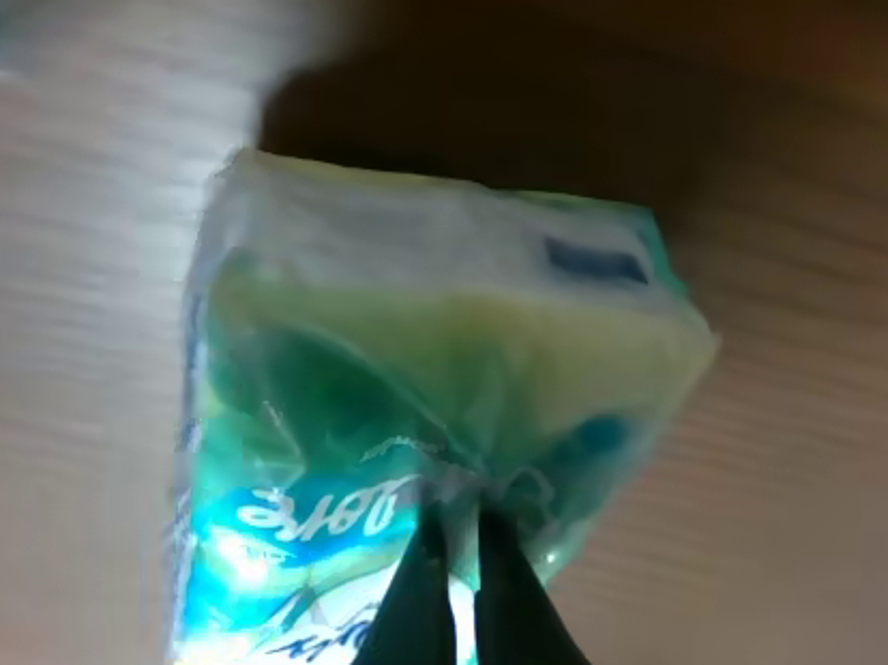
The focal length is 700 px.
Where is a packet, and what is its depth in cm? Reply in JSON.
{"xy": [451, 342], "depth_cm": 8.1}
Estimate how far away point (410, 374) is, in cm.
8.2
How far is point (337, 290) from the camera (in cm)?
7.7
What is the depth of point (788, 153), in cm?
8.3
